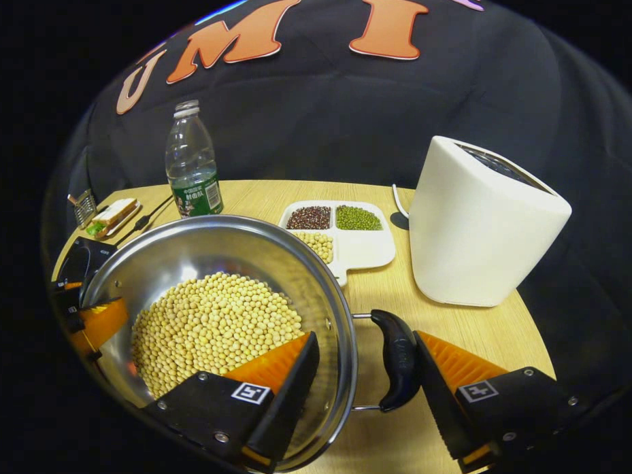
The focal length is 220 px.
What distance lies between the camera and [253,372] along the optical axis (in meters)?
0.089

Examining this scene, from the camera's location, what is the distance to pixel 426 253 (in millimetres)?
204

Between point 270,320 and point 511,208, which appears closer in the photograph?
point 511,208

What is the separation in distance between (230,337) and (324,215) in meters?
0.243

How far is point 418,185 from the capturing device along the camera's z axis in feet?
1.015

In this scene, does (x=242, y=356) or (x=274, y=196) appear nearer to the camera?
(x=242, y=356)

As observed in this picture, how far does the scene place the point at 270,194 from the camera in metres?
0.436

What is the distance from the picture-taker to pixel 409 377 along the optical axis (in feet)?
0.293

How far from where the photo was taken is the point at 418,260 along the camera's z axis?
225mm

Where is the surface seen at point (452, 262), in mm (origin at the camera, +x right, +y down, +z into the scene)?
(123, 26, 169)

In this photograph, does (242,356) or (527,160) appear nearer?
(242,356)

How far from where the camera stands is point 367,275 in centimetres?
24.8

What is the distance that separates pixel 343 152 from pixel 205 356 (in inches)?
21.35

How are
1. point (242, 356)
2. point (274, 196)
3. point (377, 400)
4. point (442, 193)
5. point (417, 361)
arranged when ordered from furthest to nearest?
point (274, 196)
point (442, 193)
point (242, 356)
point (377, 400)
point (417, 361)

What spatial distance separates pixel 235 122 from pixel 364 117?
33.6cm

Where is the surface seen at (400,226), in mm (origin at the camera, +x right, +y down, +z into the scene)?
(135, -19, 331)

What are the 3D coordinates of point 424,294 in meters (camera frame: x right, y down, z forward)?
(0.116, 0.072, 0.206)

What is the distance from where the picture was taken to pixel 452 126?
417 mm

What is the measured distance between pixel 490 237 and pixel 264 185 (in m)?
0.442

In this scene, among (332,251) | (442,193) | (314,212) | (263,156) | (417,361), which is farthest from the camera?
(263,156)

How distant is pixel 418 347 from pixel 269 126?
0.581 meters

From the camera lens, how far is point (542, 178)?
1.292 ft

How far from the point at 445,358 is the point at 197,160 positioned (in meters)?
0.301
